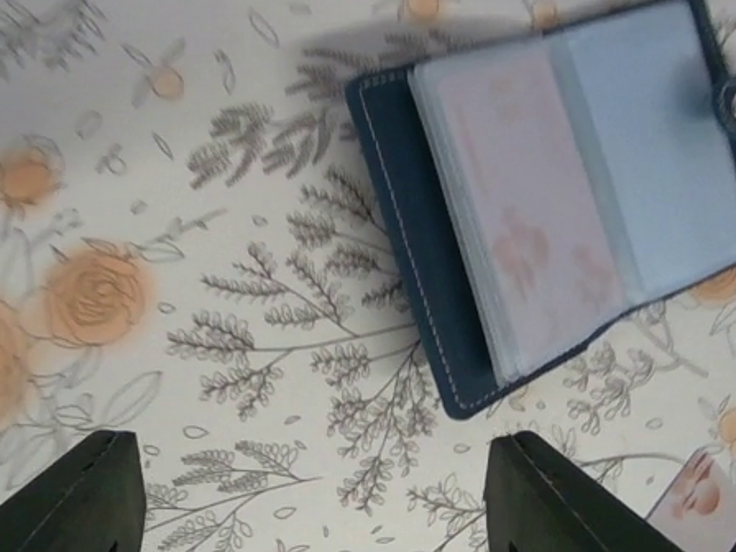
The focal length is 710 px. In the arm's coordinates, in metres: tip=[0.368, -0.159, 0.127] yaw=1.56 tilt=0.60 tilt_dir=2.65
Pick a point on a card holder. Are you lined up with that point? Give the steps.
Card holder: at (618, 55)
Spot straight below the gripper: (200, 367)
Gap right in the picture ≈ 0.142 m
Gap up in the picture ≈ 0.100 m
Picture right, in the arm's axes = (cos(yaw), sin(yaw)) = (cos(1.56), sin(1.56)) = (0.011, 1.000)
Picture up, in the arm's axes = (-sin(yaw), cos(yaw)) = (-1.000, 0.011)
Move = gap right × picture right + gap up × picture up = 0.142 × (0.011, 1.000) + 0.100 × (-1.000, 0.011) = (-0.098, 0.143) m
New position = tip + move = (0.368, -0.159) + (-0.098, 0.143) = (0.270, -0.016) m
Distance to move = √((-0.098)² + 0.143²) = 0.173 m
Lined up (within 0.02 m)? 0.173 ≥ 0.02, so no
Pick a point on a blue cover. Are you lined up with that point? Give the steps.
Blue cover: at (391, 133)
Spot straight below the gripper: (200, 367)
Gap right in the picture ≈ 0.050 m
Gap up in the picture ≈ 0.066 m
Picture right, in the arm's axes = (cos(yaw), sin(yaw)) = (cos(1.56), sin(1.56)) = (0.011, 1.000)
Picture up, in the arm's axes = (-sin(yaw), cos(yaw)) = (-1.000, 0.011)
Move = gap right × picture right + gap up × picture up = 0.050 × (0.011, 1.000) + 0.066 × (-1.000, 0.011) = (-0.065, 0.051) m
New position = tip + move = (0.368, -0.159) + (-0.065, 0.051) = (0.303, -0.108) m
Distance to move = √((-0.065)² + 0.051²) = 0.083 m
Lined up (within 0.02 m)? 0.083 ≥ 0.02, so no
